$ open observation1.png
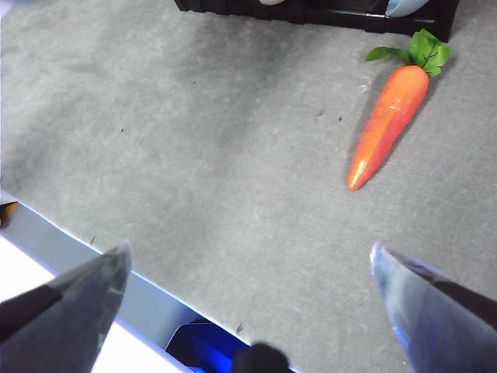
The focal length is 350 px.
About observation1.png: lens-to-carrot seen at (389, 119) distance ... 0.35 m
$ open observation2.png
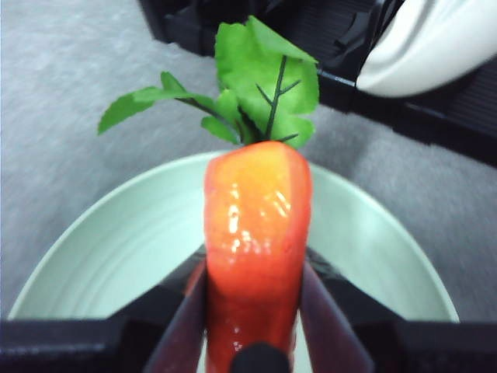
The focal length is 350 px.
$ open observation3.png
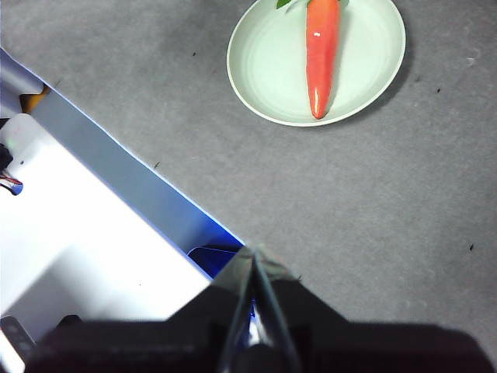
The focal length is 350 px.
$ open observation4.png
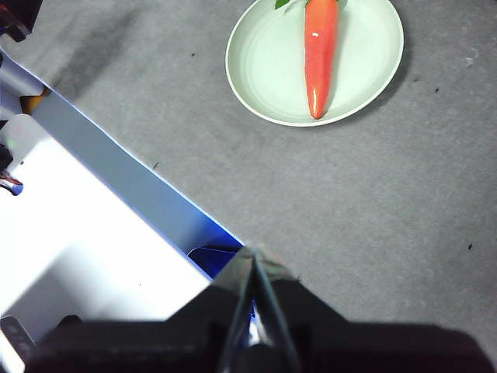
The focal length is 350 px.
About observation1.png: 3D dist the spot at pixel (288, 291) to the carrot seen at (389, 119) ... 0.19 m
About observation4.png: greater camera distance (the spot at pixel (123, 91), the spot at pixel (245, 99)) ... The spot at pixel (123, 91)
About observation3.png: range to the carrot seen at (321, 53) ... 0.38 m
